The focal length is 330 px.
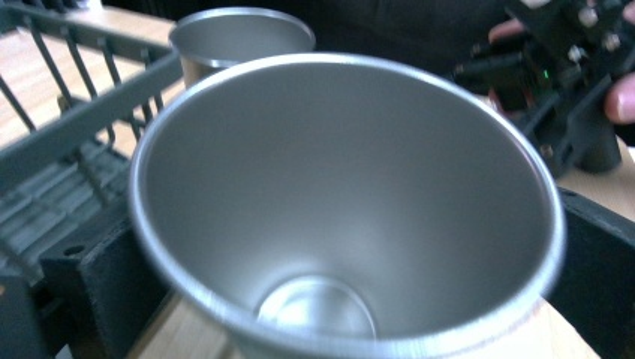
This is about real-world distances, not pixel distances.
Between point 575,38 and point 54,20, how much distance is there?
0.246 metres

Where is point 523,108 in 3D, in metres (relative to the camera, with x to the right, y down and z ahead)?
(0.141, -0.049, 0.221)

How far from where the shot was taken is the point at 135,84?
0.329ft

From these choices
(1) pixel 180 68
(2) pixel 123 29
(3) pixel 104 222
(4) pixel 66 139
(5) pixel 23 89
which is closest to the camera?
(3) pixel 104 222

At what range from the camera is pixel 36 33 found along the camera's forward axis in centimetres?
13.5

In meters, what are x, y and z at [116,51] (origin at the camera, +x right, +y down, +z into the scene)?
(-0.077, -0.049, 0.123)

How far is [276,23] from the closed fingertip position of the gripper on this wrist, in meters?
0.142

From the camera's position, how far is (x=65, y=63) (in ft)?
1.013

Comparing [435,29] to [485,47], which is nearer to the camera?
[485,47]

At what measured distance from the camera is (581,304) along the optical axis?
0.069 meters

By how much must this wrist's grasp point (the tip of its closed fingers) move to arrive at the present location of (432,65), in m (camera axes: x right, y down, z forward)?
(0.343, -0.362, 0.885)

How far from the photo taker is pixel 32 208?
6.71 inches

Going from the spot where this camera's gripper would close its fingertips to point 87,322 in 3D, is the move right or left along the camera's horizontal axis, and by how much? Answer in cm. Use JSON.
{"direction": "left", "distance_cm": 5.1}

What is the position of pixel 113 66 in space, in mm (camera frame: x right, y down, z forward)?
(-81, -45, 128)

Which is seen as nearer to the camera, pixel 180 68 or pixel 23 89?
pixel 180 68

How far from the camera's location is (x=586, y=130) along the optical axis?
175 millimetres

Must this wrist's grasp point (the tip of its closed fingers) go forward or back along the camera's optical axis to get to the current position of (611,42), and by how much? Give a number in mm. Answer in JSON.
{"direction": "forward", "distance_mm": 51}

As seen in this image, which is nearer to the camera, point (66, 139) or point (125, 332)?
point (125, 332)

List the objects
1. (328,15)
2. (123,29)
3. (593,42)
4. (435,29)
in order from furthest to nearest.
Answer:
(328,15)
(435,29)
(123,29)
(593,42)

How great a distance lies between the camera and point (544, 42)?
7.07 inches

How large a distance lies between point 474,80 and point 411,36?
2.751ft

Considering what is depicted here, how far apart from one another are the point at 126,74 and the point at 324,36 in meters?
0.939

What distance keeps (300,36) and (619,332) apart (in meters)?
0.187

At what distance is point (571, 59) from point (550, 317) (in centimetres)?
14.1

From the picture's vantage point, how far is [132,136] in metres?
0.238

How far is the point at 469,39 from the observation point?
2.973 ft

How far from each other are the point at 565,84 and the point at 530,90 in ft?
0.099
